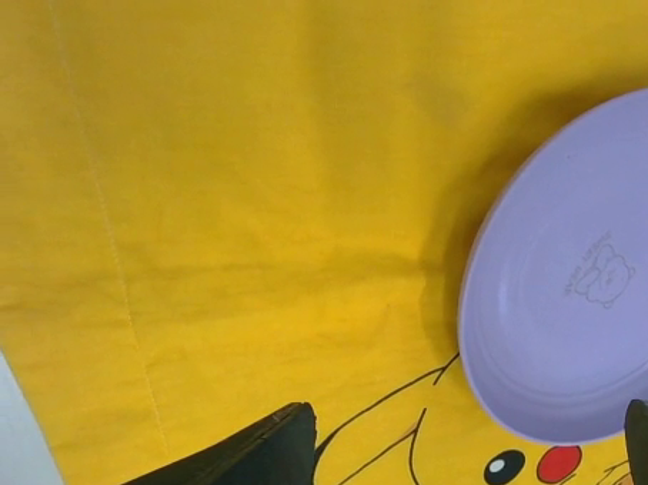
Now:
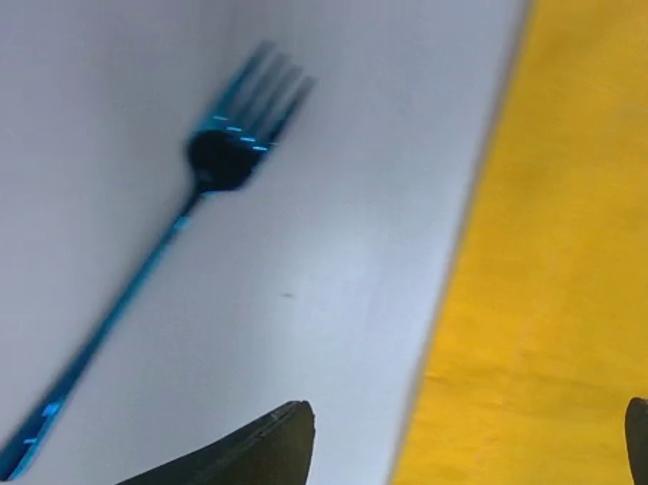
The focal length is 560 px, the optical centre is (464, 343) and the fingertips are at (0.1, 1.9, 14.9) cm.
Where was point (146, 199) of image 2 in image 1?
out of view
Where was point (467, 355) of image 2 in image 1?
[39, 269]
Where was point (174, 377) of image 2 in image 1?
out of view
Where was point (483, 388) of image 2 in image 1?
[86, 304]
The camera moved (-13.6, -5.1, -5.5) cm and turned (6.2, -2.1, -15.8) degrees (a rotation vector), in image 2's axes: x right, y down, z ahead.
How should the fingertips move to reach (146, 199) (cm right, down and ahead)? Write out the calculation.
Match in image 1: out of view, so can't triangulate
Depth by eye ≈ 19.7 cm
Right of the camera = (x − centre x) × depth / focal length = (146 − 464) × 19.7 / 560 = -11.2 cm
Down from the camera = (y − centre y) × depth / focal length = (199 − 343) × 19.7 / 560 = -5.1 cm
From the fingertips = (right, down, depth) − fingertips = (-11.2, -5.1, 19.7) − (0.1, 1.9, 14.9) = (-11.3, -7.0, 4.8) cm
If I closed now, would that point be between the fingertips? no
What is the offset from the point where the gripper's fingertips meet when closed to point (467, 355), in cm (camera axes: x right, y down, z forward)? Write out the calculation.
Match in image 1: (39, 269)
Lens distortion: small
Corrected for the turn = (39, 269) rotated by (-6.2, 2.1, 15.8) degrees = (104, 225)
Parallax in x = 104 − 467 = -363 px
Pixels from centre = 104 − 464 = -360 px
Depth = (focal length × move right − pixels from centre × move ahead) / parallax = (560 × (-13.6) − (-360) × (-5.5)) / (-363) = (-7616 − 1980) / (-363) = -9596 / (-363) = 26.4 cm
Right of the camera = (x − centre x) × depth / focal length = (467 − 464) × 26.4 / 560 = 0.1 cm
Down from the camera = (y − centre y) × depth / focal length = (355 − 343) × 26.4 / 560 = 0.6 cm
From the fingertips = (right, down, depth) − fingertips = (0.1, 0.6, 26.4) − (0.1, 1.9, 14.9) = (0.0, -1.3, 11.5) cm
If I closed now, would that point be between the fingertips? no
